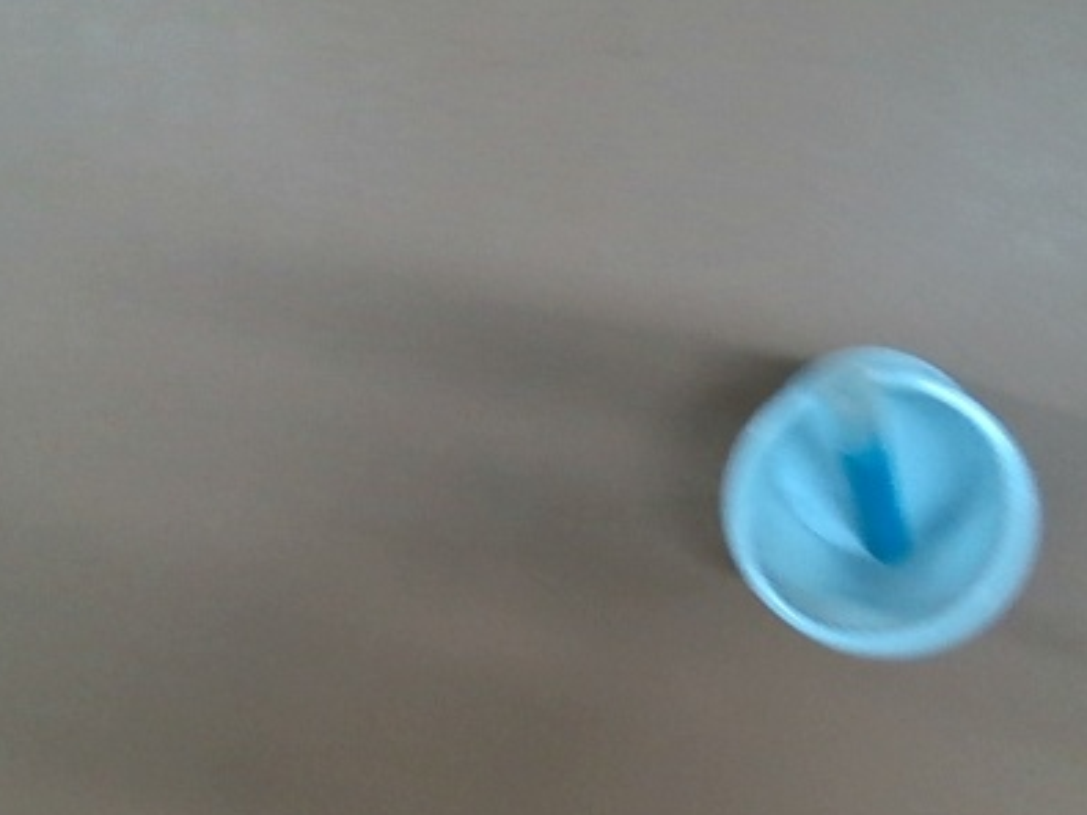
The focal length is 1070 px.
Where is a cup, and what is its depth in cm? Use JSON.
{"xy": [785, 563], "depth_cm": 37.5}
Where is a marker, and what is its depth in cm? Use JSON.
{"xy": [881, 499], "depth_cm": 37.3}
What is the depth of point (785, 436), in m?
0.420
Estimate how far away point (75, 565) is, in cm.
54.4
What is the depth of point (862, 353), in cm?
41.2
